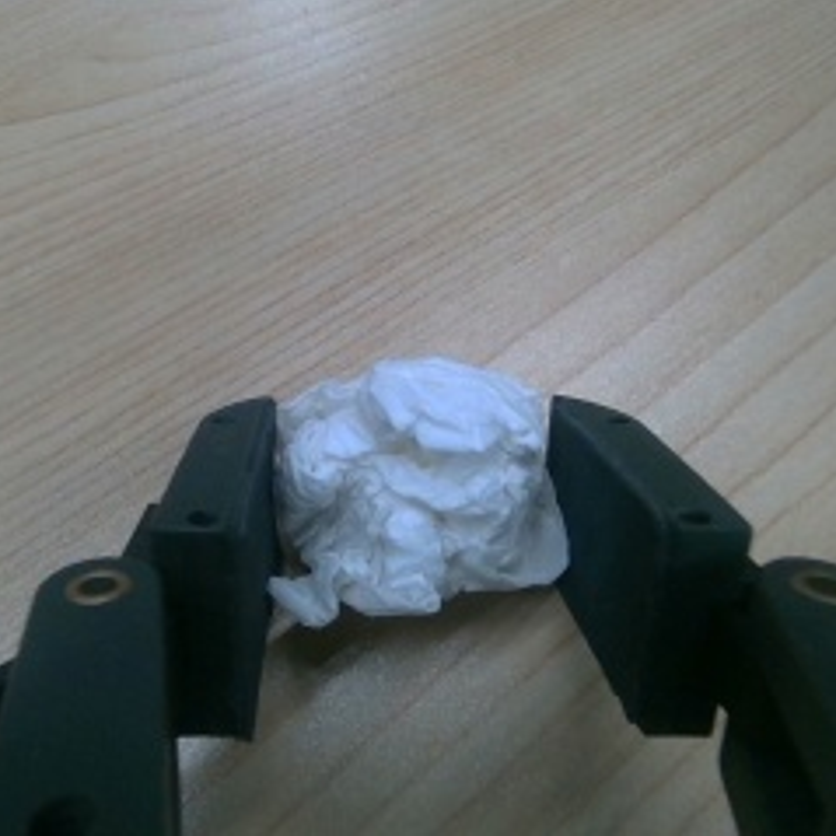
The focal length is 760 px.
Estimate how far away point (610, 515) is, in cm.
7.8
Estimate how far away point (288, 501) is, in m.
0.09
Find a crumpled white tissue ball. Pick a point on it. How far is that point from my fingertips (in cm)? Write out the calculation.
Where the fingertips would meet: pixel (397, 467), depth ~ 11.4 cm
Crumpled white tissue ball: pixel (414, 487), depth ~ 8.3 cm
Forward = object depth - fingertip depth = 8.3 - 11.4 = -3.1 cm
Right of the fingertips ~ -0.1 cm
Down from the fingertips ~ 0.0 cm
Straight-line distance = sqrt(forward**2 + right**2 + down**2) = sqrt((-3.1)**2 + (-0.1)**2 + 0.0**2) = 3.1 cm
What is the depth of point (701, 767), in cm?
9.7
